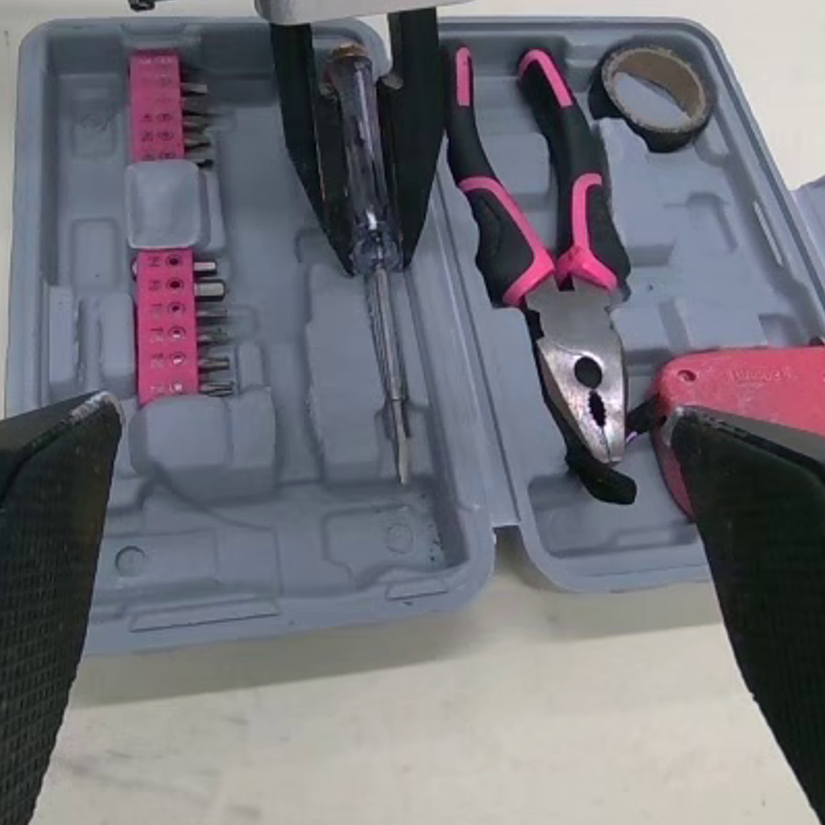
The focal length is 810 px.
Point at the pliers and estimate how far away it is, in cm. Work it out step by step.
Pixel: (565, 290)
Edges: (488, 289), (625, 251)
Size in pixels = sqrt((625 - 488)^2 + (289 - 251)^2) = 142 px
Actual size ≈ 4.5 cm
Depth = focal length * actual size / size in pixels = 810 * 4.5 / 142 = 25.7 cm
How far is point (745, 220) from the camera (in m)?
0.271
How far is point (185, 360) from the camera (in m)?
0.222
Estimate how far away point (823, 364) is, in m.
0.241
